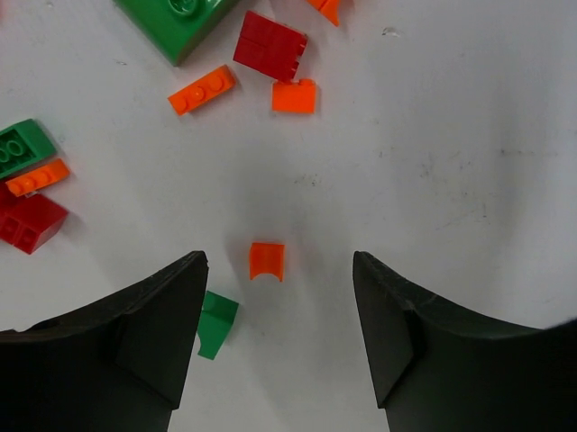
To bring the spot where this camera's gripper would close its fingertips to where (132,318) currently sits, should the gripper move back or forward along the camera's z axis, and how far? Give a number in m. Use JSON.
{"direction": "back", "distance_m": 0.066}

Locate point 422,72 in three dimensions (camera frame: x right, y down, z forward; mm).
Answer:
(48, -54, 127)

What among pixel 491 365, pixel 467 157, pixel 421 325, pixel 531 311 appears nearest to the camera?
pixel 491 365

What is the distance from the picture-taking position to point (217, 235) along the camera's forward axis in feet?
0.554

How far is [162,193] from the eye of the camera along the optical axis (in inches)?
6.30

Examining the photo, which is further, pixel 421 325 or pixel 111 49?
pixel 111 49

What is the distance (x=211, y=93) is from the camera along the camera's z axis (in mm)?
129

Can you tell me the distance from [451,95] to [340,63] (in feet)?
0.142

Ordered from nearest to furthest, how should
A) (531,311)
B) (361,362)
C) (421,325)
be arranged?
1. (421,325)
2. (531,311)
3. (361,362)

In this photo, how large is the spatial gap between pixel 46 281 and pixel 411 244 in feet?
0.636

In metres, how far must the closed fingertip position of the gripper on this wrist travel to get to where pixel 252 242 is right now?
0.024

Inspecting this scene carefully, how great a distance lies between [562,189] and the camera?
14.5cm

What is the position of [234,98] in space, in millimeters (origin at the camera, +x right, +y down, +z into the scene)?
(-22, -48, 137)

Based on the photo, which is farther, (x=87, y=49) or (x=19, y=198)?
(x=19, y=198)

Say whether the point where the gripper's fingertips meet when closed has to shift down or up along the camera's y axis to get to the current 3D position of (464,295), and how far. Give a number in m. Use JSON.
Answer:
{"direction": "down", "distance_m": 0.021}

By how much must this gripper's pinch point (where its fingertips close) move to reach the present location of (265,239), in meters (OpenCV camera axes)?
(-0.006, -0.007, 0.019)

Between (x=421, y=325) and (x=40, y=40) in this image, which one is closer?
(x=421, y=325)

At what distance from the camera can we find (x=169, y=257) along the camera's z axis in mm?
178

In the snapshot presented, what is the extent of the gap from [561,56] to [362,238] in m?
0.099

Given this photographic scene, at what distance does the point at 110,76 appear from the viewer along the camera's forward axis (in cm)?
13.6

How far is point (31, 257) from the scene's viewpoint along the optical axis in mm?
184

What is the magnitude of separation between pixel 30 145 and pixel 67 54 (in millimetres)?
39

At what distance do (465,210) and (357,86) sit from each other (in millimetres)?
72

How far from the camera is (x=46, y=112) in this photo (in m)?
0.145

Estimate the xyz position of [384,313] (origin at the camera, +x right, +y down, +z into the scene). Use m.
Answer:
(0.026, 0.026, 0.098)

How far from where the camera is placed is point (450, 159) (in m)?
0.143

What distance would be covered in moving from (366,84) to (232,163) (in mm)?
62
